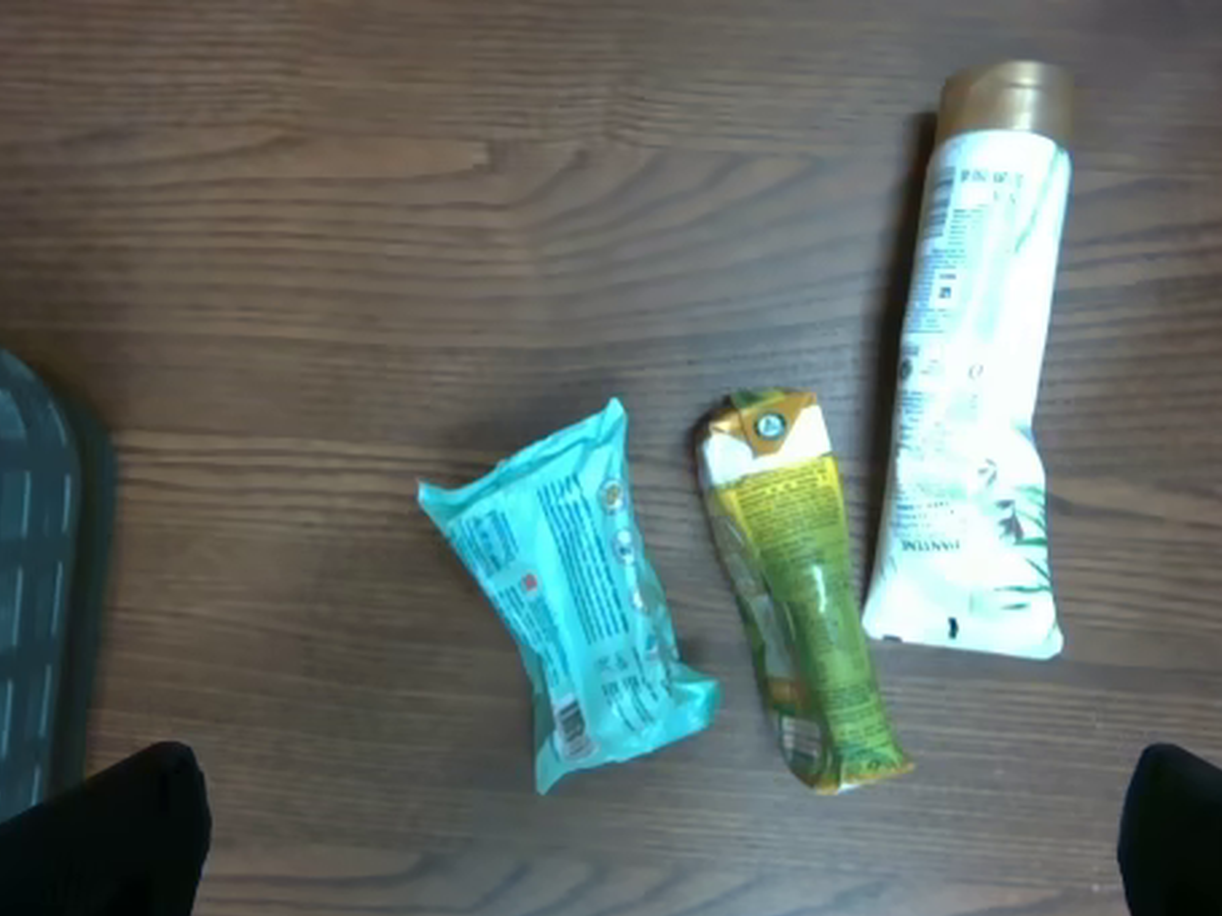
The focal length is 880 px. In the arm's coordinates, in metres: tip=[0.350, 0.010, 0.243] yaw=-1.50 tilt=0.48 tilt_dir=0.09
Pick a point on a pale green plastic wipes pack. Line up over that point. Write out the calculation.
Pale green plastic wipes pack: pixel (541, 527)
Spot straight below the gripper: (651, 594)
Offset right in the image: about -0.040 m
Offset up in the image: about 0.024 m
Image right, in the arm's axes = (cos(yaw), sin(yaw)) = (cos(-1.50), sin(-1.50)) = (0.071, -0.997)
Image up, in the arm's axes = (-sin(yaw), cos(yaw)) = (0.997, 0.071)
Move = offset right * image right + offset up * image up = -0.040 * (0.071, -0.997) + 0.024 * (0.997, 0.071) = (0.021, 0.042) m
New position = tip + move = (0.350, 0.010) + (0.021, 0.042) = (0.371, 0.052) m
Length of the move = sqrt(0.021^2 + 0.042^2) = 0.047 m
Lined up before moving (within 0.02 m)? 0.047 >= 0.02, so no
